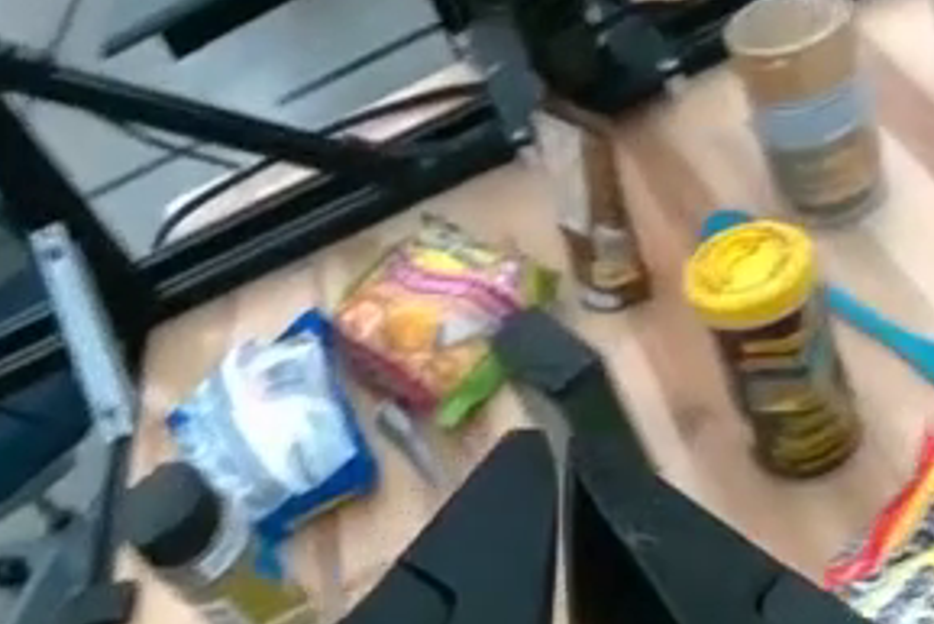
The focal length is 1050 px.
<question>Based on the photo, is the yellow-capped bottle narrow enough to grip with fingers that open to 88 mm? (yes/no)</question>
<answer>Yes</answer>
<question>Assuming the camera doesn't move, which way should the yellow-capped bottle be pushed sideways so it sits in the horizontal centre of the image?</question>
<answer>Left</answer>
